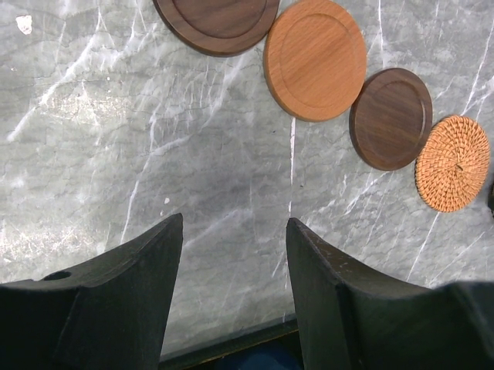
The correct sideways move for the gripper to avoid the dark wooden coaster at (391, 111) is to the left.
The dark wooden coaster at (391, 111) is offset from the basket-weave coaster at (451, 166), in the camera's directions, by 0.080 m left, 0.046 m up and 0.038 m back.
